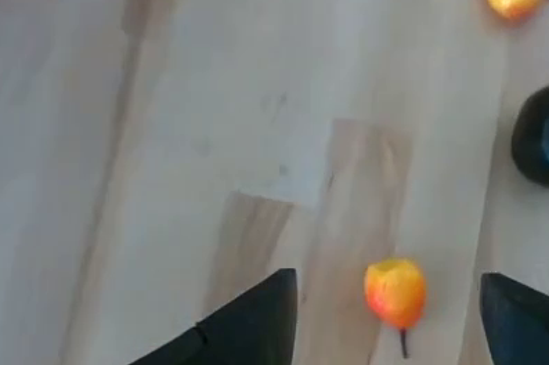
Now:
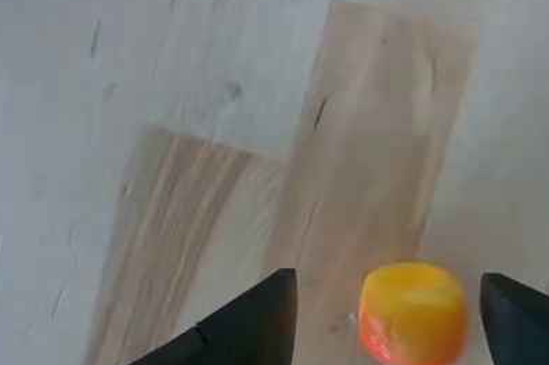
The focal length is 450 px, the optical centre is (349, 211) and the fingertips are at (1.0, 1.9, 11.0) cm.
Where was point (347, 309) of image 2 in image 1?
[355, 292]
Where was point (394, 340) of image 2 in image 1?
[386, 306]
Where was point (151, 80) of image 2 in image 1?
[235, 167]
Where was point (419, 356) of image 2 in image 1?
[401, 315]
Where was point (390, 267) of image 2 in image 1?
[380, 262]
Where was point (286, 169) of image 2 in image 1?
[315, 212]
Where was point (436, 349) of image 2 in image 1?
[410, 310]
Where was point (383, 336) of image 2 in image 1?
[379, 303]
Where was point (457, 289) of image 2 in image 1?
[419, 272]
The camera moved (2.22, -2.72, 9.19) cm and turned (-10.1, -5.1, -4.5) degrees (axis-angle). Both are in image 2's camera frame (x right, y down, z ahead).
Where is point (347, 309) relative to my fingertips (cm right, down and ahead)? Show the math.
Match in image 1: (355, 292)
Lens distortion: small
With the camera's turn undone = (355, 292) rotated by (10.1, 5.1, 4.5) degrees = (392, 214)
Parallax in y = 214 − 309 = -95 px
Pixels from centre = 214 − 211 = 3 px
Depth = (focal length × move down − pixels from centre × move ahead) ÷ parallax = (450 × (-2.72) − 3 × 9.19) ÷ (-95) = (-1224 − 27.57) ÷ (-95) = -1251.57 ÷ (-95) = 13.2 cm
Right of the camera = (x − centre x) × depth ÷ focal length = (347 − 349) × 13.2 ÷ 450 = -0.1 cm
Down from the camera = (y − centre y) × depth ÷ focal length = (309 − 211) × 13.2 ÷ 450 = 2.9 cm
Offset = (right, down, depth) − fingertips = (-0.1, 2.9, 13.2) − (1.0, 1.9, 11.0) = (-1.1, 1.0, 2.2) cm
Between the fingers? no
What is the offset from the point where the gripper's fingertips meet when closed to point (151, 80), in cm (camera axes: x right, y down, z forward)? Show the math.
Match in image 1: (235, 167)
Lens distortion: small
With the camera's turn undone = (235, 167) rotated by (10.1, 5.1, 4.5) degrees = (281, 79)
Parallax in x = 281 − 151 = 130 px
Pixels from centre = 281 − 349 = -68 px
Depth = (focal length × move right − pixels from centre × move ahead) ÷ parallax = (450 × 2.22 − (-68) × 9.19) ÷ 130 = (999 − (-624.92)) ÷ 130 = 1623.92 ÷ 130 = 12.5 cm
Right of the camera = (x − centre x) × depth ÷ focal length = (151 − 349) × 12.5 ÷ 450 = -5.5 cm
Down from the camera = (y − centre y) × depth ÷ focal length = (80 − 211) × 12.5 ÷ 450 = -3.6 cm
Offset = (right, down, depth) − fingertips = (-5.5, -3.6, 12.5) − (1.0, 1.9, 11.0) = (-6.5, -5.5, 1.5) cm
Between the fingers? no
